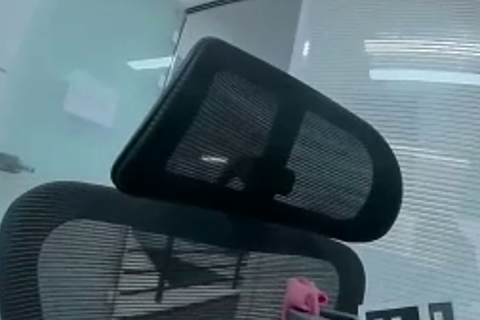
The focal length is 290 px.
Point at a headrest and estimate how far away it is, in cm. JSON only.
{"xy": [239, 138], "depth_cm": 29.0}
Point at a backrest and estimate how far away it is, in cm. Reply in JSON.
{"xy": [107, 280], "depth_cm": 28.9}
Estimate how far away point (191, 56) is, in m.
0.215
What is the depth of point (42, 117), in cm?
117.3
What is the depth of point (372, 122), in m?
1.110
